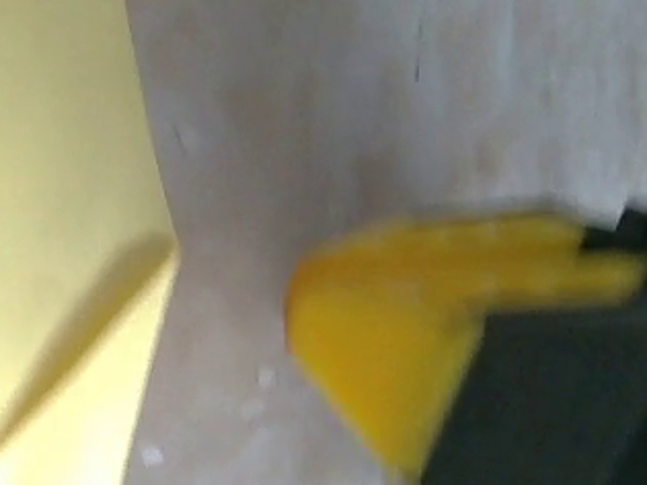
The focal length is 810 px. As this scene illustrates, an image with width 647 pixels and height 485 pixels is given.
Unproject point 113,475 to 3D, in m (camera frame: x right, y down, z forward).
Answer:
(-0.049, 0.055, 0.182)

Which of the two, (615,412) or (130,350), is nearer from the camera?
(615,412)

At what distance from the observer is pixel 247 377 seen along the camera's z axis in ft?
0.735

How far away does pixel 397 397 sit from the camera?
0.486 ft

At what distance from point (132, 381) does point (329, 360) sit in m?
0.053

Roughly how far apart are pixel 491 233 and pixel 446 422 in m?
0.056

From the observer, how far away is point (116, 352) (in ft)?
0.569

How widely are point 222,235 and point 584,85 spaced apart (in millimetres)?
280

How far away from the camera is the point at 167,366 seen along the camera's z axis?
19.7 cm

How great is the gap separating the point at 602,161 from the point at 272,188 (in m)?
0.294

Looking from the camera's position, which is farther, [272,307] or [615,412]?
[272,307]

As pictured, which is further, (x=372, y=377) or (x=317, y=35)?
(x=317, y=35)

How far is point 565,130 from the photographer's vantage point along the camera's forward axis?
0.418 metres

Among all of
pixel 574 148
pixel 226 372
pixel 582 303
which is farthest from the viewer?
pixel 574 148

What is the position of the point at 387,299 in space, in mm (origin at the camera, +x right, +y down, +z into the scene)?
(11, 11, 153)

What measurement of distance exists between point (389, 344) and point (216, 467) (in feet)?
0.289

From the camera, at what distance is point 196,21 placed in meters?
0.198

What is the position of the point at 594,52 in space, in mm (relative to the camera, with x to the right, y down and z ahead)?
(133, -93, 444)

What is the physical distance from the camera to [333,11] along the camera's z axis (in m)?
0.246

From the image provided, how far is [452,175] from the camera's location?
32.1 cm

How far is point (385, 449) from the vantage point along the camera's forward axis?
0.150m

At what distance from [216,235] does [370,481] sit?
0.411ft

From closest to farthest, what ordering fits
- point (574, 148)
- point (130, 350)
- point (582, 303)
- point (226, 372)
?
point (582, 303)
point (130, 350)
point (226, 372)
point (574, 148)
